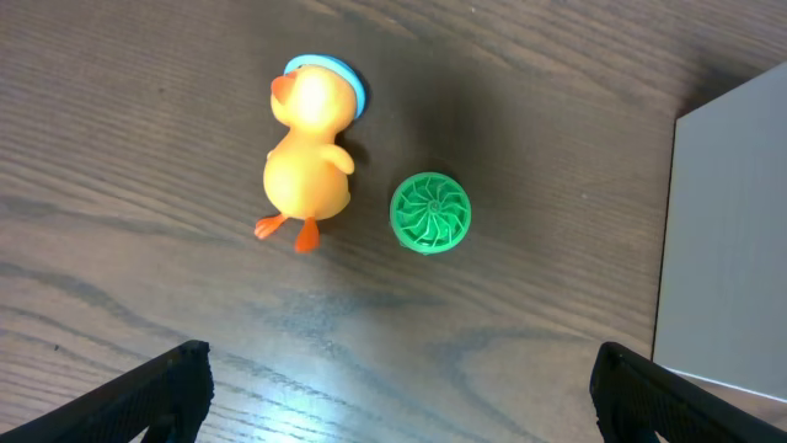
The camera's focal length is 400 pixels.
(1) Relative to the duck, is a rightward gripper move in the camera view a move away from or toward it?
Options: away from | toward
Solution: away from
(2) If the gripper sweeps from the far right of the camera view to the far left, does it pass the duck after or before passing its current position?
Options: after | before
Solution: after
